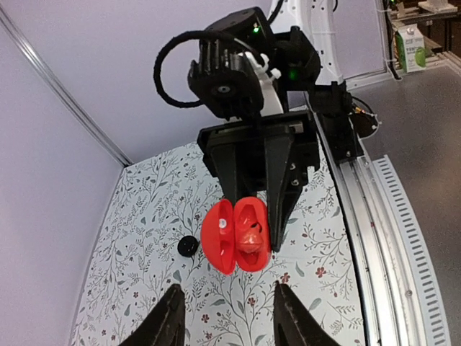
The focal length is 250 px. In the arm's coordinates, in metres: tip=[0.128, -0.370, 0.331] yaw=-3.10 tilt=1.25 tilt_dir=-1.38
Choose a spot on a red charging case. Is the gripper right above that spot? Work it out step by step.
Red charging case: pixel (234, 233)
Spot straight below the gripper: (313, 336)
Gap right in the picture ≈ -0.010 m
Gap up in the picture ≈ 0.048 m
Picture right, in the arm's axes = (cos(yaw), sin(yaw)) = (cos(-3.10), sin(-3.10)) = (-0.999, -0.042)
Picture up, in the arm's axes = (-sin(yaw), cos(yaw)) = (0.042, -0.999)
Move = gap right × picture right + gap up × picture up = -0.010 × (-0.999, -0.042) + 0.048 × (0.042, -0.999) = (0.012, -0.048) m
New position = tip + move = (0.128, -0.370) + (0.012, -0.048) = (0.140, -0.418) m
Distance to move = √(0.012² + (-0.048)²) = 0.049 m
Lined up (within 0.02 m)? 0.049 ≥ 0.02, so no
